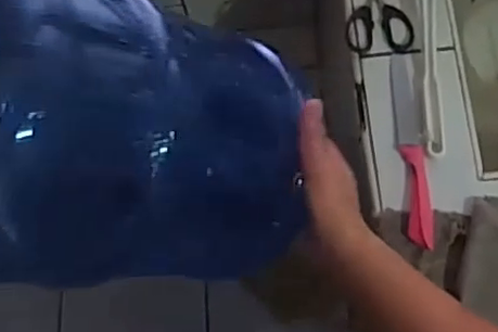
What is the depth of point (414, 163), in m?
0.671
